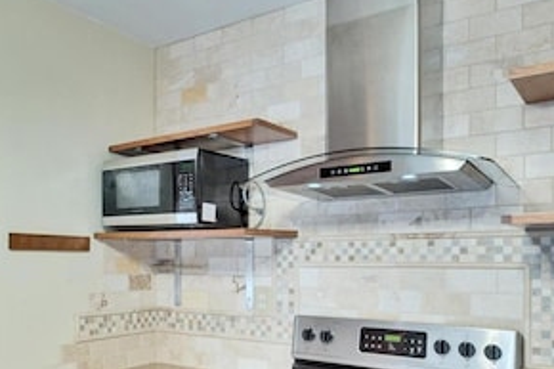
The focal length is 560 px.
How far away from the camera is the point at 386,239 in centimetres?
211

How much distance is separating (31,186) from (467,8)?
5.60 ft

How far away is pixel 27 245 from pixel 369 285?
4.34 feet

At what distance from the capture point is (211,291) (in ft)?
8.22

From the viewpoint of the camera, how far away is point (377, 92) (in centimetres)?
190

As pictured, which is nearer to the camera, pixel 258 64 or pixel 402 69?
pixel 402 69

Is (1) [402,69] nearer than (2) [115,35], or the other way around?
(1) [402,69]

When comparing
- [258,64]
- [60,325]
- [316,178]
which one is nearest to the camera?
[316,178]

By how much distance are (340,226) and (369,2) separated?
79 centimetres

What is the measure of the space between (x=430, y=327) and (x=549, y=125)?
74 centimetres

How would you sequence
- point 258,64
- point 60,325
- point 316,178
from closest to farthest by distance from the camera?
point 316,178, point 60,325, point 258,64

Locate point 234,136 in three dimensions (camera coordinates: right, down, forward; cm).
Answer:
(-19, -19, 235)

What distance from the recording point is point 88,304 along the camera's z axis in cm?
229

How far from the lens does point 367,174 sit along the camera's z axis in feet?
5.53

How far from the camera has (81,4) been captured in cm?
236

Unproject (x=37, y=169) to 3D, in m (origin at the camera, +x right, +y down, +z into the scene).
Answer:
(-0.96, -0.06, 2.15)

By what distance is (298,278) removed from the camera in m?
2.28

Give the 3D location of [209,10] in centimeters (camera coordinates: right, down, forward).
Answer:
(-30, -73, 249)

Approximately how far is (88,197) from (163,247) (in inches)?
18.3

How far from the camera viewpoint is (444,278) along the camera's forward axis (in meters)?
1.98

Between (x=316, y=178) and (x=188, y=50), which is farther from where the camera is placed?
(x=188, y=50)

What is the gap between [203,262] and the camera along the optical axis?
2554 mm

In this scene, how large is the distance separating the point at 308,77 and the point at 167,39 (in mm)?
792
